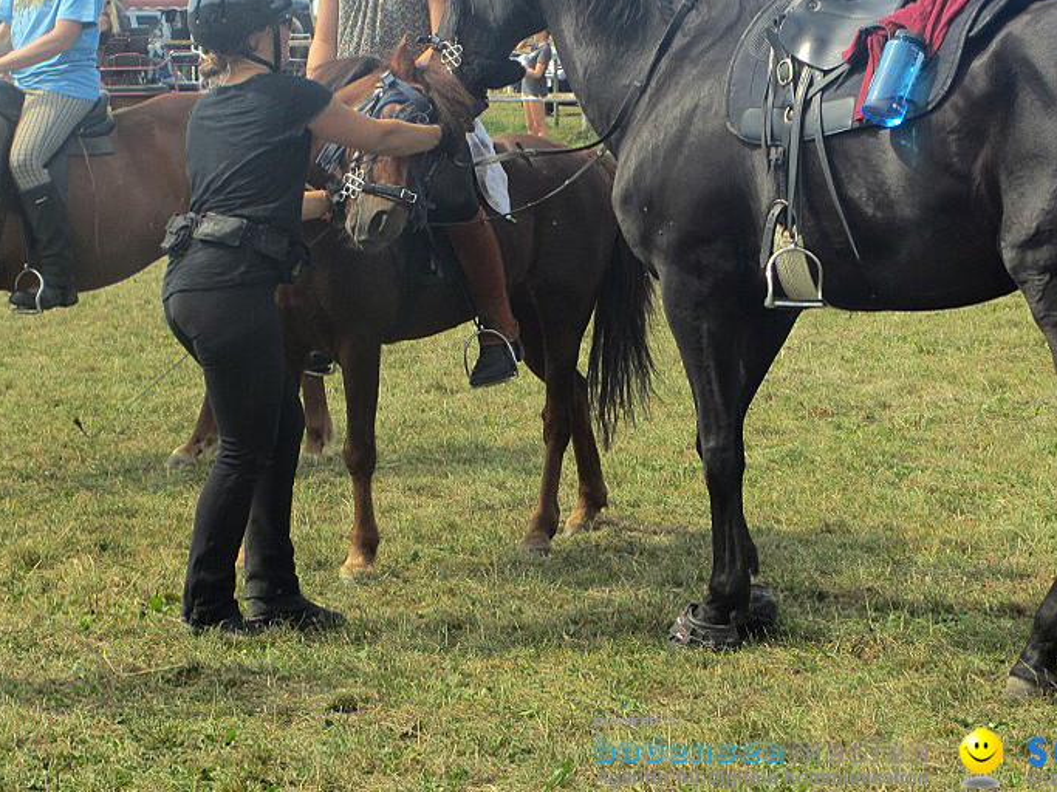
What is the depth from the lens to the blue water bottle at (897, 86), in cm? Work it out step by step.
Edge pixels: (911, 35), (878, 127)
Actual span parallel to the image plane ≈ 27.7 cm
Apparent span = √((911 − 878)² + (127 − 35)²) = 98 px
Focal length ≈ 1500 px
Depth = focal length × actual span ÷ apparent span = 1500 × 27.7 ÷ 98 = 424.0 cm
